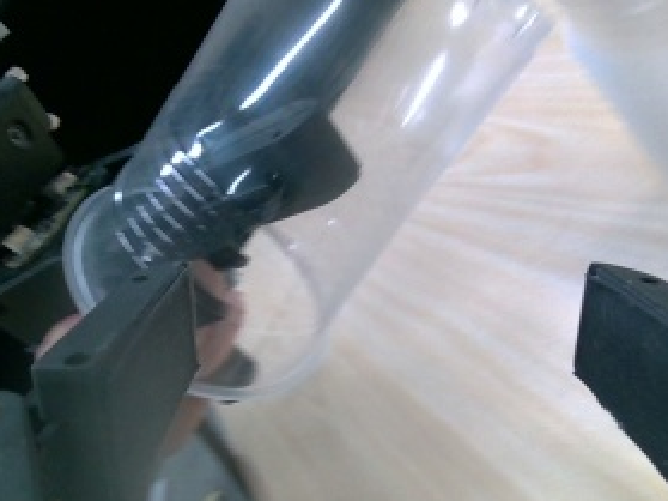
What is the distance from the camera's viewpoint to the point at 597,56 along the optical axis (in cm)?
14.3

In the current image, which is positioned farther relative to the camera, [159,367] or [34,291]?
[34,291]

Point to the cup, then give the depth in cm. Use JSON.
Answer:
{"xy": [312, 125], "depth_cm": 12.7}

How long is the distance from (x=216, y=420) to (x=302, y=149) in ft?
1.054

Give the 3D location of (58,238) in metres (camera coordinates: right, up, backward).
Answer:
(-0.087, 0.004, -0.165)

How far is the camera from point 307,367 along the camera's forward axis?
13.34 inches

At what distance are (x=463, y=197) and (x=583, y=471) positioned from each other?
0.165 metres

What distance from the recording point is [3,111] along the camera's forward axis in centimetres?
17.0

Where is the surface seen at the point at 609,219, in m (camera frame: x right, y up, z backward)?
(0.118, 0.013, -0.221)

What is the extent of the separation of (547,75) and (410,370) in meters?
0.185

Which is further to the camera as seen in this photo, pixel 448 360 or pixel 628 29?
pixel 448 360

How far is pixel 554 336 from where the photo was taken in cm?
21.3

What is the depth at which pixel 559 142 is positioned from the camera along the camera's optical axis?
26.5 centimetres

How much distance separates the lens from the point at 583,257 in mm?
221

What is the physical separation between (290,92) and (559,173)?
0.174 m

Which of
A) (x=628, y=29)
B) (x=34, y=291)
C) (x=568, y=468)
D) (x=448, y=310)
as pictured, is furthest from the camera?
(x=448, y=310)

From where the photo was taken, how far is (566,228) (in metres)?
0.236

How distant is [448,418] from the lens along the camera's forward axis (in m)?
0.233
